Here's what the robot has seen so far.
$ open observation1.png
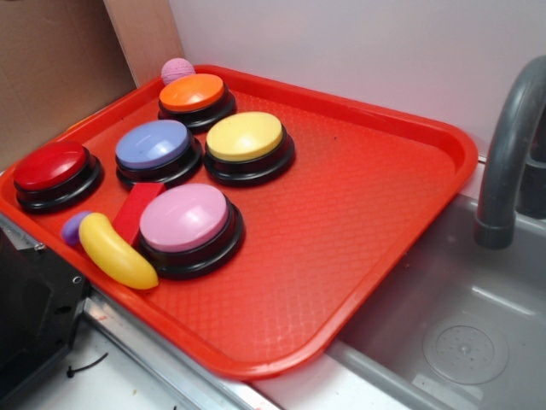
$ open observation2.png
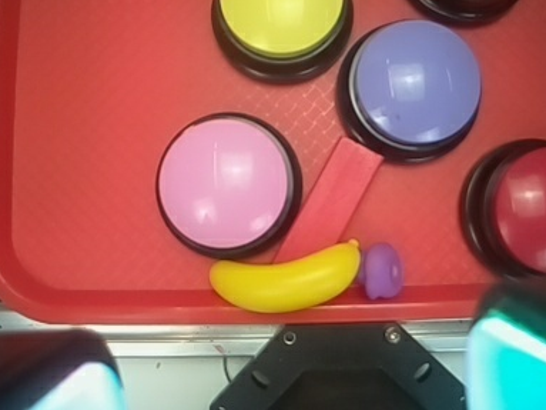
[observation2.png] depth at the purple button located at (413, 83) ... 25.6 centimetres
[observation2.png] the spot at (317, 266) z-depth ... 25.5 centimetres
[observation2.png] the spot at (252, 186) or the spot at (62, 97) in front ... the spot at (252, 186)
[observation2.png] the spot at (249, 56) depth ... 27.2 centimetres
